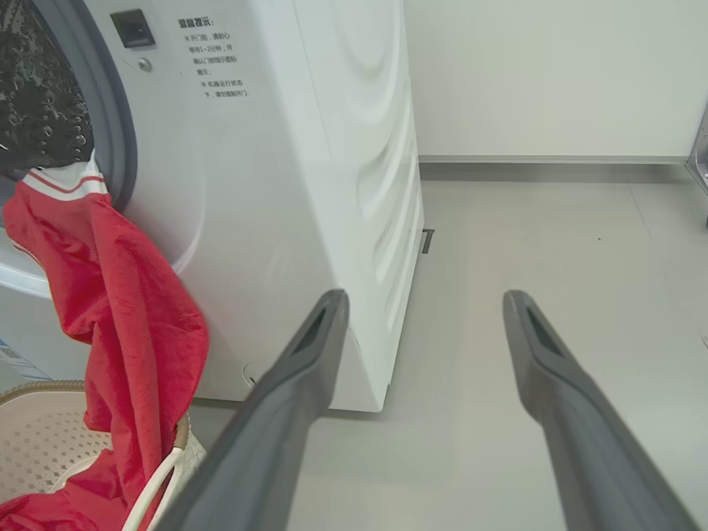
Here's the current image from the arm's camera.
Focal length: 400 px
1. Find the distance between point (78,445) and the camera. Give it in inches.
20.9 inches
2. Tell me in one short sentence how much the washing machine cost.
I can't tell the washing machine's price from a photo.
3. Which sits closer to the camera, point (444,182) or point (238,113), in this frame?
point (238,113)
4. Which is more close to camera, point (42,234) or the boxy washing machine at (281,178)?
the boxy washing machine at (281,178)
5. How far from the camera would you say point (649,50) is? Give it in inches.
26.0 inches
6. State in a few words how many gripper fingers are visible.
Two gripper fingers.
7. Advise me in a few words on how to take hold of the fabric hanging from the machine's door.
Pinch a loose fold and pull gently.
